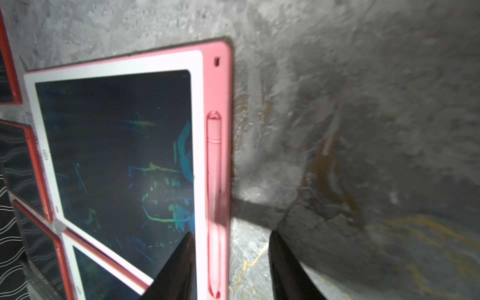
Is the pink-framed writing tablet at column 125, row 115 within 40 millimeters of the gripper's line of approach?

No.

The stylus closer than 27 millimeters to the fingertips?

No.

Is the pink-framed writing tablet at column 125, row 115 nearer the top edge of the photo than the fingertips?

Yes.

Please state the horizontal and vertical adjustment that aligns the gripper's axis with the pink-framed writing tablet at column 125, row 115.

82 millimeters to the left / 52 millimeters up.

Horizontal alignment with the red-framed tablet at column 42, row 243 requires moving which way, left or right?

Left.

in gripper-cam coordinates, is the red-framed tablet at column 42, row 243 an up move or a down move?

Down.

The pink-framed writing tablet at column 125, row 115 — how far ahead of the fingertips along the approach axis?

Roughly 59 millimeters.

